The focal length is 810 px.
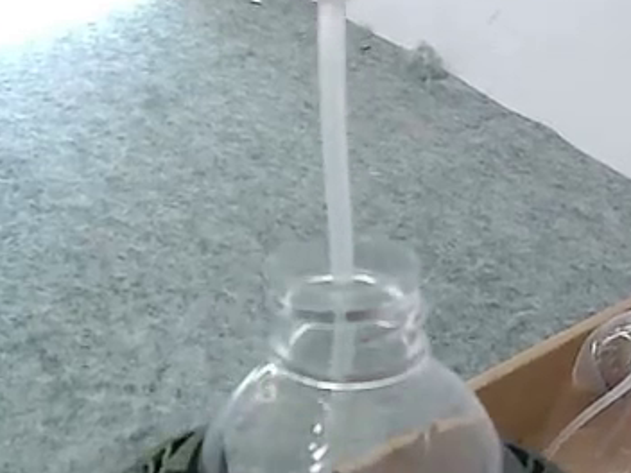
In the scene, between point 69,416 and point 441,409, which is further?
point 69,416

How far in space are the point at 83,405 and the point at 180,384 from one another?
1.37 inches

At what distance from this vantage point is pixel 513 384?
276mm

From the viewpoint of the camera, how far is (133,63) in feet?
1.64

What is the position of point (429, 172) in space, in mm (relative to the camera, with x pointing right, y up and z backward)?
(65, 36, -460)

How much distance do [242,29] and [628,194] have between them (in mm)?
276

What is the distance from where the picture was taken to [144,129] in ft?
1.46

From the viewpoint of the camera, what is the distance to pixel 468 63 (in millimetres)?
552

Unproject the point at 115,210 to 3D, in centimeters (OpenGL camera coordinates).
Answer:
(-9.2, 1.2, -38.3)

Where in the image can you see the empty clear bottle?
(343,328)

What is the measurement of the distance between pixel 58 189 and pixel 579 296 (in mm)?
256

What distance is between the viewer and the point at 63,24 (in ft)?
1.73

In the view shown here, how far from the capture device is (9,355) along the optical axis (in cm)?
30.3

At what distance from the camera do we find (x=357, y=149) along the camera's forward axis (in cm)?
46.9

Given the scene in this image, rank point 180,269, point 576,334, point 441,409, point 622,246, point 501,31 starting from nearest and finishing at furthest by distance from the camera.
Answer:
point 441,409 → point 576,334 → point 180,269 → point 622,246 → point 501,31

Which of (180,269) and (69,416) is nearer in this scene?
(69,416)

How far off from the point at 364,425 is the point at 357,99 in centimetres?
42.8

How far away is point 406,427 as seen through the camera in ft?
0.35
